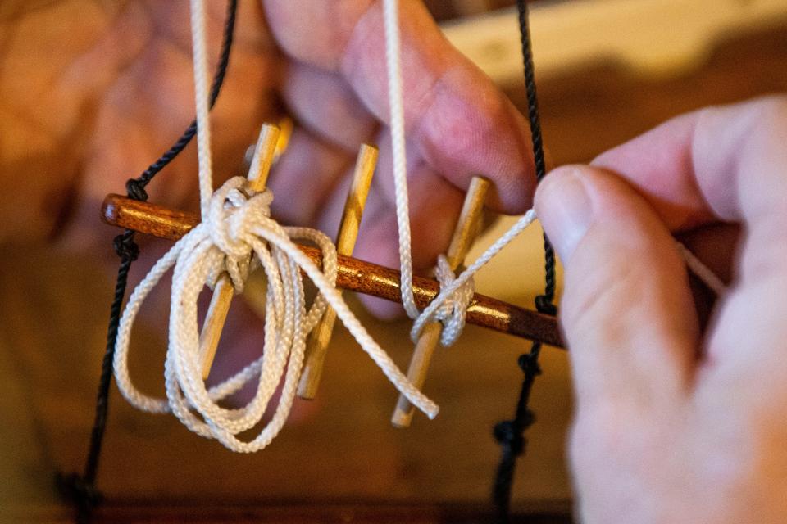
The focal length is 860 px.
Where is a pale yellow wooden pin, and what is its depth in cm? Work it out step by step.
Position in the image: (224, 281)
Edges: (204, 377), (270, 124)
Size in pixels = √((270 − 204)² + (377 − 124)²) = 261 px
True size ≈ 3.4 cm
Distance = focal length × true size / size in pixels = 860 × 3.4 / 261 = 11.2 cm
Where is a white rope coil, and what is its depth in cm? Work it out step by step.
Position in the image: (281, 322)
Edges: (215, 437), (269, 191)
Size in pixels = √((269 − 215)² + (437 − 191)²) = 252 px
True size ≈ 3.2 cm
Distance = focal length × true size / size in pixels = 860 × 3.2 / 252 = 10.9 cm
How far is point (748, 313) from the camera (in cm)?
8.3
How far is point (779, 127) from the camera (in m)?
0.091
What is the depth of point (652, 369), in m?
0.084
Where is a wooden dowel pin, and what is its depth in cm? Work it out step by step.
Position in the image: (347, 273)
Edges: (104, 205), (560, 332)
Size in pixels = √((560 − 104)² + (332 − 205)²) = 473 px
True size ≈ 6.2 cm
Distance = focal length × true size / size in pixels = 860 × 6.2 / 473 = 11.3 cm
